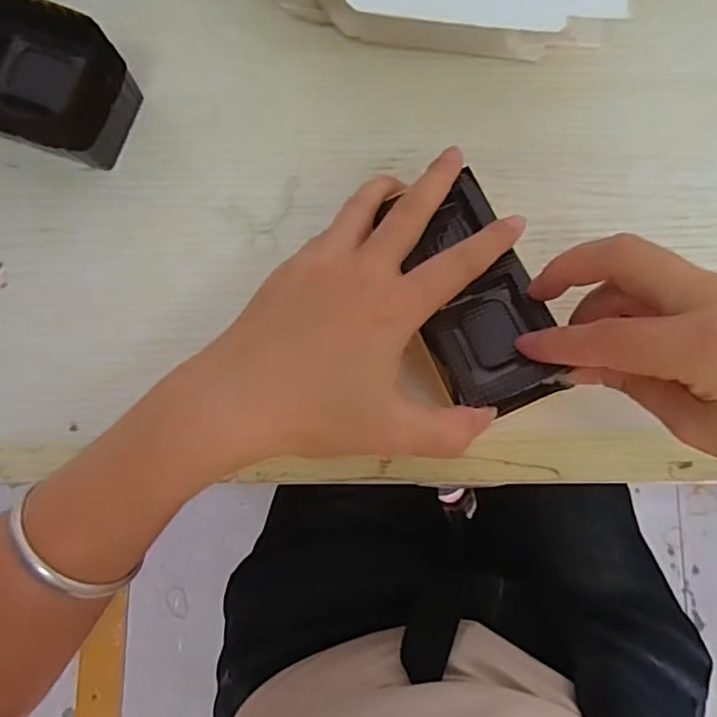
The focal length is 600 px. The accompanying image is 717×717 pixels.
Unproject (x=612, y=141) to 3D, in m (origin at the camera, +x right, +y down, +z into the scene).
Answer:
(0.133, -0.112, 0.307)

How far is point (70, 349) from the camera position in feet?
1.02

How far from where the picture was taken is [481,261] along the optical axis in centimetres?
24.6

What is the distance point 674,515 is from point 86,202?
0.96 m

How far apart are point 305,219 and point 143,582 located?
0.88m

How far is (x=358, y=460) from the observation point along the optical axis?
294 millimetres

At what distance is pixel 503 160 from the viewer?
12.34 inches

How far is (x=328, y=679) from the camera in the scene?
0.38 m

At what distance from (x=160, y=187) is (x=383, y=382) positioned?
0.18 meters

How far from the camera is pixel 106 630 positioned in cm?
100.2

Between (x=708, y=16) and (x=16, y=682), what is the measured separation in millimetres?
453

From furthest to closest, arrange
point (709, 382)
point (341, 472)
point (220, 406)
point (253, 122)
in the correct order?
point (253, 122) > point (341, 472) > point (220, 406) > point (709, 382)

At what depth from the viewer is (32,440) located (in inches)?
11.99

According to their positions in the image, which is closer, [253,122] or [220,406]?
[220,406]

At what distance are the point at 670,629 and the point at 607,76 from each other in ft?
1.33

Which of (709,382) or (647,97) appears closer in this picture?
(709,382)

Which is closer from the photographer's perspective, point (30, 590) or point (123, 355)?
point (30, 590)

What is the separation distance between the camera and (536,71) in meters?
0.32

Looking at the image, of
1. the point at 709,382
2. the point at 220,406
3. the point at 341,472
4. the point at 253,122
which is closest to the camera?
the point at 709,382

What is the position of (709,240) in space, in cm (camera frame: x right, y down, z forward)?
(18.0, -6.0, 29.8)

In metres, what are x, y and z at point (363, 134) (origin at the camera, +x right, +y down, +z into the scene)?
(0.003, -0.119, 0.321)

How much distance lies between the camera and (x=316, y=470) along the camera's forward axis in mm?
294

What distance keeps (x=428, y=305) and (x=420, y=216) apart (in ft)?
0.14
